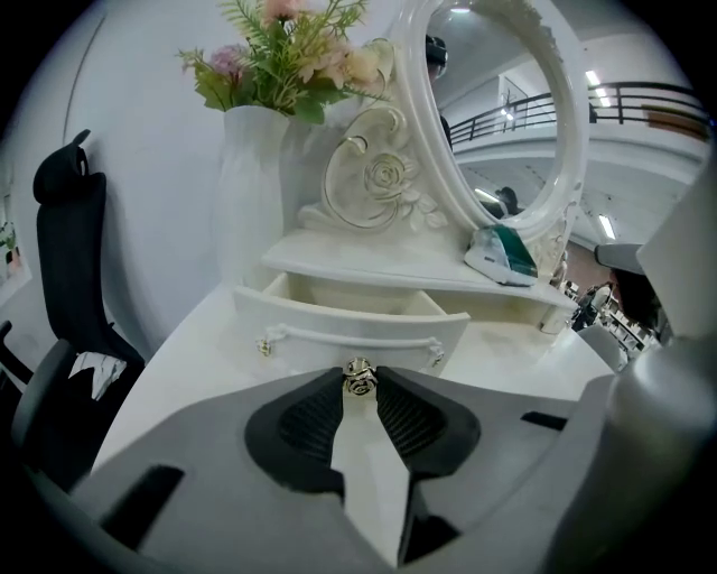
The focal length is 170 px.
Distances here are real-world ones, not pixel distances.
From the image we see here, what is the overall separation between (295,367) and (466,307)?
0.333 metres

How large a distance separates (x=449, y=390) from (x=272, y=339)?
4.23 inches

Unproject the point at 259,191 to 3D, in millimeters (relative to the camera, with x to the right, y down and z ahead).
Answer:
(-107, -103, 155)

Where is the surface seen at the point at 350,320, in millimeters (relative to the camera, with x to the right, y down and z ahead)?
(-5, 21, 101)

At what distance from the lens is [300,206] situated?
24.8 cm

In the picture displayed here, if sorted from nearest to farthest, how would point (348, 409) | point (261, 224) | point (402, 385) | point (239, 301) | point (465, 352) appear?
point (402, 385)
point (239, 301)
point (348, 409)
point (261, 224)
point (465, 352)

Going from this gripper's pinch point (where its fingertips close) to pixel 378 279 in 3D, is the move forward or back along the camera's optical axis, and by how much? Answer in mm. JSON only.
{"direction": "forward", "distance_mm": 48}

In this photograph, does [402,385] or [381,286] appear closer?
[402,385]

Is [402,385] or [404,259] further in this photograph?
[404,259]

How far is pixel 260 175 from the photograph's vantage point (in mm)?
148

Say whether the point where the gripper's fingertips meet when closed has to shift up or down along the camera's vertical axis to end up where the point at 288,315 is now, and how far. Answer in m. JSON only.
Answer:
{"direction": "up", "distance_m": 0.035}

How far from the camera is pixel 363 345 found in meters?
0.105

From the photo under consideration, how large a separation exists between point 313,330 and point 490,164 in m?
4.224

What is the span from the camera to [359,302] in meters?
0.180

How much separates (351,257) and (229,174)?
6.47 inches

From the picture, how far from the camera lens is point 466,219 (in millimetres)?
256

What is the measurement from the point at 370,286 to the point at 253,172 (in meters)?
0.173

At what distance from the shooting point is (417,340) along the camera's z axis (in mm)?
108

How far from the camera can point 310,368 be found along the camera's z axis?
0.109 meters

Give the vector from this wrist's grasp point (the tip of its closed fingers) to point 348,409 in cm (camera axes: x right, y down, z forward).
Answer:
(-1.7, 6.1, 2.5)

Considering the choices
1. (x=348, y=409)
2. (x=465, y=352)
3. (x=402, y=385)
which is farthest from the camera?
(x=465, y=352)

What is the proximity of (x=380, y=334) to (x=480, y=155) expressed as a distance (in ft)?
13.673

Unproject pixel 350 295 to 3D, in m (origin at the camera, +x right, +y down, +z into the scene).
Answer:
(-0.009, 0.010, 0.177)

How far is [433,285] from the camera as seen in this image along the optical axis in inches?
6.82

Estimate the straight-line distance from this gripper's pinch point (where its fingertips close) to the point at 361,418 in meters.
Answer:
0.066

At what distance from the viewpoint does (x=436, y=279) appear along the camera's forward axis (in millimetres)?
177

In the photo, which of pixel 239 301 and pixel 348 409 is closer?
pixel 239 301
